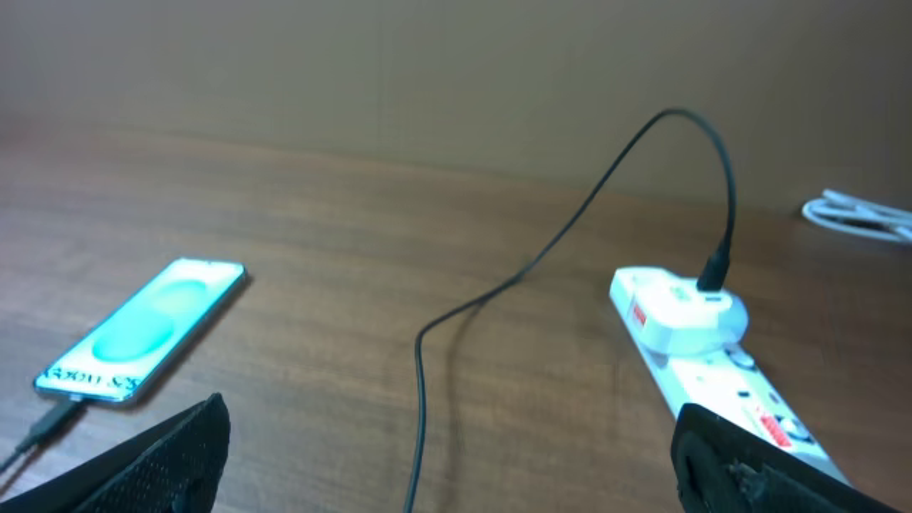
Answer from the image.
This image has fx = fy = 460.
- Relative to the gripper, is the phone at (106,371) on the left? Return a boolean.
- True
- How far to go forward till I'm level with the phone? Tell me briefly.
- Roughly 159 mm.
